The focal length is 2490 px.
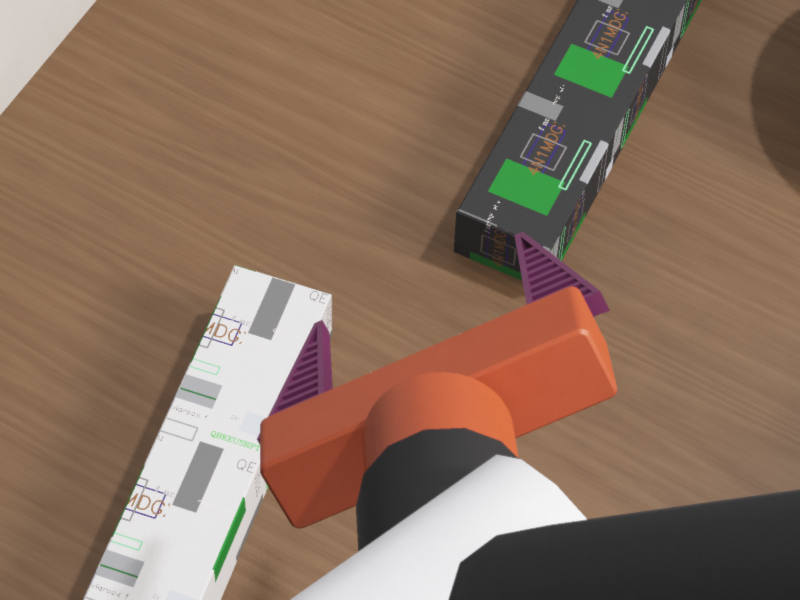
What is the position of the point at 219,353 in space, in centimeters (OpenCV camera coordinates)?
(-7.8, 2.3, 108.0)

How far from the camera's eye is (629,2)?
1.185 m

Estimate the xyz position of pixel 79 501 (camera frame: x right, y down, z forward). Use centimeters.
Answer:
(-14.0, 8.8, 108.4)

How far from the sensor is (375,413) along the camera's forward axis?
82.0cm

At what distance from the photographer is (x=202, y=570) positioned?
1027mm

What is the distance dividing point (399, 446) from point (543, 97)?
0.403 m

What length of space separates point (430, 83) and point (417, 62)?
0.55 inches

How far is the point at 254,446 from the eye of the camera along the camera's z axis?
1.057m

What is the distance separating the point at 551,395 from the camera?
83.1 cm

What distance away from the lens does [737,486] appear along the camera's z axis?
1.093 metres

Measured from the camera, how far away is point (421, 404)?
2.640 ft

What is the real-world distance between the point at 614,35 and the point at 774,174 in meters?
0.100

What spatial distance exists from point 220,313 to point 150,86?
0.159 m

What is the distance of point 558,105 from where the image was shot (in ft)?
3.785

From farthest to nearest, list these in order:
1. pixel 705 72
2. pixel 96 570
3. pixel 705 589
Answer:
pixel 705 72 > pixel 96 570 > pixel 705 589

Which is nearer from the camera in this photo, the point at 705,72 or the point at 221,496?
the point at 221,496

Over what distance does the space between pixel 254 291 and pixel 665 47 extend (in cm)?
24.0

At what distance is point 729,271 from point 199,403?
259mm

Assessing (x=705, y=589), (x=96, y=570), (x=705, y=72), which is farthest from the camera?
(x=705, y=72)

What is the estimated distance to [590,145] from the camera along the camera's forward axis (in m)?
1.142

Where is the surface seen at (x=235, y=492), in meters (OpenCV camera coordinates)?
(-0.069, 0.081, 1.046)

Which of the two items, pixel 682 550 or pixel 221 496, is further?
pixel 221 496

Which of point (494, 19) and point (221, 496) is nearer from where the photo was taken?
point (221, 496)
